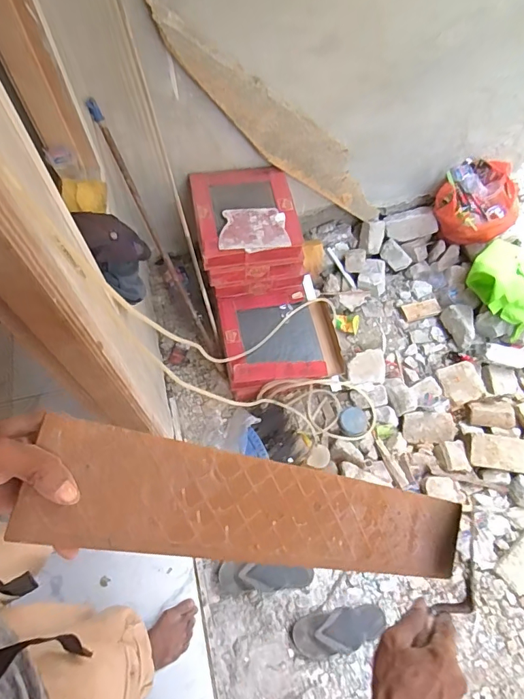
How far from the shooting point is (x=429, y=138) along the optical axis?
146.7 cm

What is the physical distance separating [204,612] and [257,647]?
163 mm

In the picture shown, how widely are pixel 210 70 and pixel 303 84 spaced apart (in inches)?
10.19

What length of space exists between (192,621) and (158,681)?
16.0 cm

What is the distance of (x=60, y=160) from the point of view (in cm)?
104.9

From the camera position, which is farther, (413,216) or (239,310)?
(413,216)

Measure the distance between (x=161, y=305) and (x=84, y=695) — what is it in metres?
1.29

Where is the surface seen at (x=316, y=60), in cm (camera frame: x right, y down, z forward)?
(14.2, -74.8, 119.3)

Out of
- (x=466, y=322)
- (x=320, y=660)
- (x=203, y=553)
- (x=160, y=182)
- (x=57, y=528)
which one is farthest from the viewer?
(x=466, y=322)

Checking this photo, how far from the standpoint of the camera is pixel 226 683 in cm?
113.3

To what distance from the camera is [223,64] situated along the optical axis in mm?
1134

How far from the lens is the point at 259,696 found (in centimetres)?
112.8

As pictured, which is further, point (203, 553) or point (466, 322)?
point (466, 322)

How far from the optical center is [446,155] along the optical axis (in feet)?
5.14

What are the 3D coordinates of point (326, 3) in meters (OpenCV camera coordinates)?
(0.150, -0.806, 1.075)

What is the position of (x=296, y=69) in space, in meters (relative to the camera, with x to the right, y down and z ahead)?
(0.089, -0.729, 1.200)

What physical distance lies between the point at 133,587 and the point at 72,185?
3.406ft

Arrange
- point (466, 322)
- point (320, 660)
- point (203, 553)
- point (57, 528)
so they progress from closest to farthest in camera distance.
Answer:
1. point (57, 528)
2. point (203, 553)
3. point (320, 660)
4. point (466, 322)

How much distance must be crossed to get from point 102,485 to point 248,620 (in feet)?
3.46

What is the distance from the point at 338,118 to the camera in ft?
4.43

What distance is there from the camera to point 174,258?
5.591 feet

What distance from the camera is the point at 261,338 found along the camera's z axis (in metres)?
1.46

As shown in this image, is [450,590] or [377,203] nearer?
[450,590]
